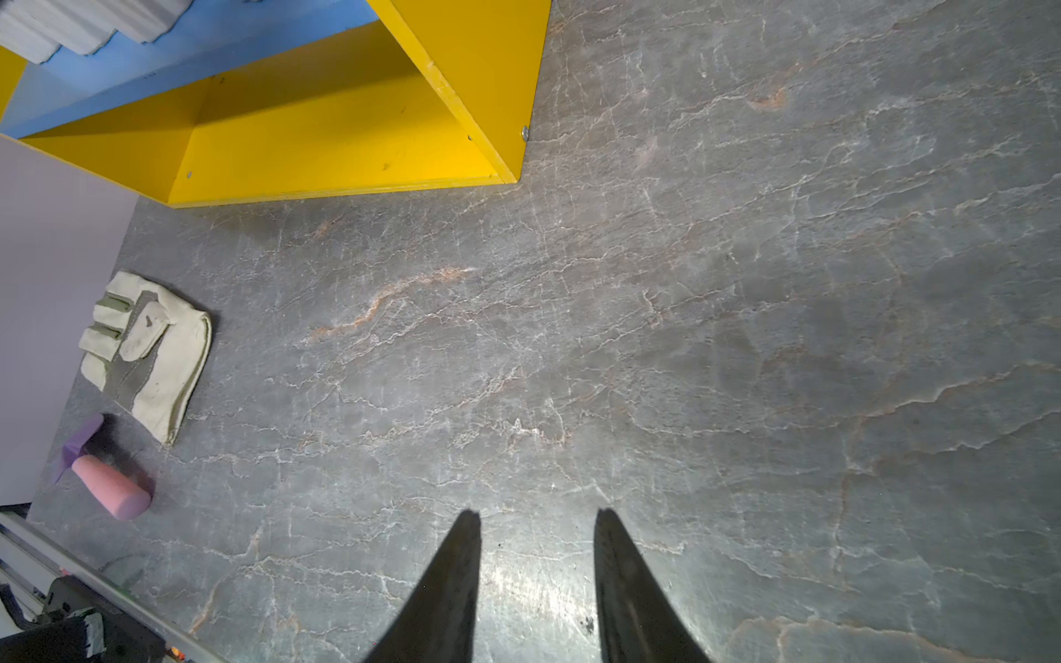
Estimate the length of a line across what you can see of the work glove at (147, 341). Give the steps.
Real size ~ 13.1 cm
Opposite edges: (120, 406), (169, 291)
Size in pixels = sqrt((169 - 120)**2 + (406 - 291)**2) = 125 px
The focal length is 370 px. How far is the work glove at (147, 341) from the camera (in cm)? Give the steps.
Depth = focal length * real size / size in pixels = 370 * 13.1 / 125 = 38.8 cm
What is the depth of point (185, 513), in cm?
34.1
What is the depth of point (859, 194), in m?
0.200
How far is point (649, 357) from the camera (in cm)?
22.1
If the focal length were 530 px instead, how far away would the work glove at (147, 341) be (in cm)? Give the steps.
Depth = focal length * real size / size in pixels = 530 * 13.1 / 125 = 55.5 cm
